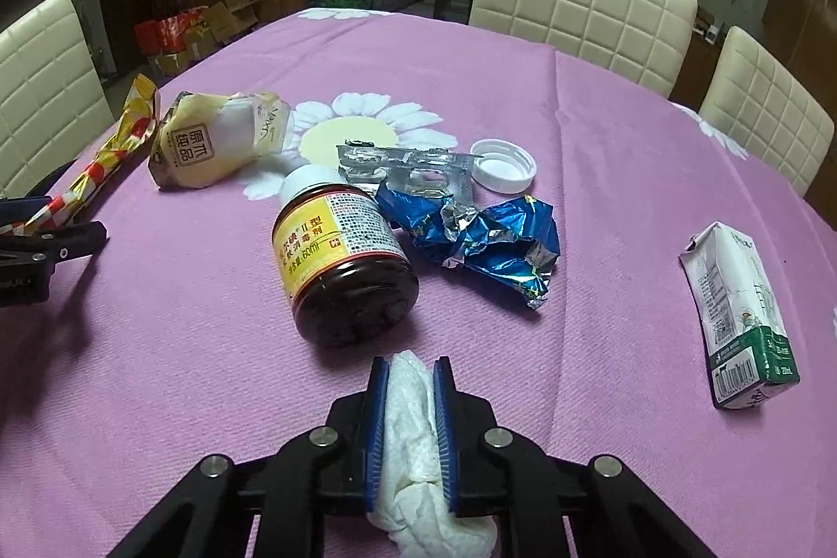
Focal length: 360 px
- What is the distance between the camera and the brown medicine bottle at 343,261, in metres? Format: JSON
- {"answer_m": 0.102}
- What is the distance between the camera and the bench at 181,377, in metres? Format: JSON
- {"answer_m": 0.117}
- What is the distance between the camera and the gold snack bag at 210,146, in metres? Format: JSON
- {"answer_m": 0.159}
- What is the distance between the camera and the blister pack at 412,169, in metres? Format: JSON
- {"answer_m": 0.183}
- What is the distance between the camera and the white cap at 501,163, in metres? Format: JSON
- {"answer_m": 0.199}
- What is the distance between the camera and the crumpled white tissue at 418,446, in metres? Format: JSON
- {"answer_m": 0.091}
